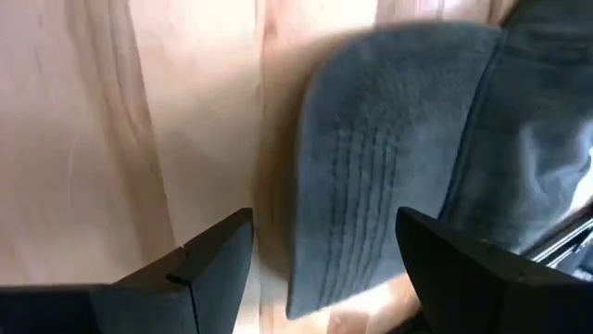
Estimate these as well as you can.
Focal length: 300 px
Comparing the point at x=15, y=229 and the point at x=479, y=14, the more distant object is the point at x=479, y=14.
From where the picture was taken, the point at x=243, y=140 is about 10.6 centimeters away.
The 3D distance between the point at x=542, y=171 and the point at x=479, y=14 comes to 9.1 centimeters.
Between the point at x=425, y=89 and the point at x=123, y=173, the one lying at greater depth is the point at x=425, y=89.
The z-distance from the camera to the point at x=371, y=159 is 11.8 centimeters.
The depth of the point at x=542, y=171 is 16.3 centimeters.
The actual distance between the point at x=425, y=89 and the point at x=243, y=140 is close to 7.8 centimeters.
